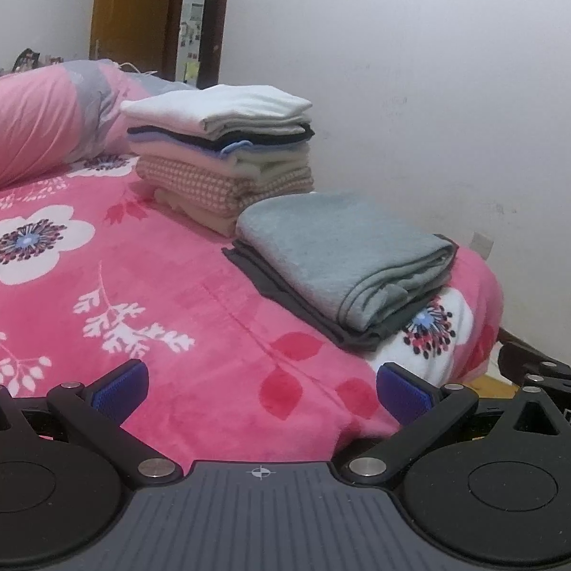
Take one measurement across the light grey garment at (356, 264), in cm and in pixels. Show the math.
Physical size ≈ 26.0 cm
Edges: (246, 208), (420, 296)
Size in the image = √((420 - 246)² + (296 - 208)²) = 195 px
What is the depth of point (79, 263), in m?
0.453
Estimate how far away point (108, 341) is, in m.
0.329
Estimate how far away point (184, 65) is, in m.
2.834
